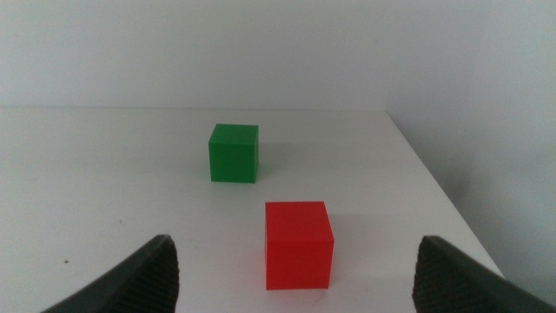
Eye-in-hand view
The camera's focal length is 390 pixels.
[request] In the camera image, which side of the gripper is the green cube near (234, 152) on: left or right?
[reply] left
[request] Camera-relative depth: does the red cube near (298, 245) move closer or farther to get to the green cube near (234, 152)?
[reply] farther
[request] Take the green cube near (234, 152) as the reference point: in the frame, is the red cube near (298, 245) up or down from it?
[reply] down
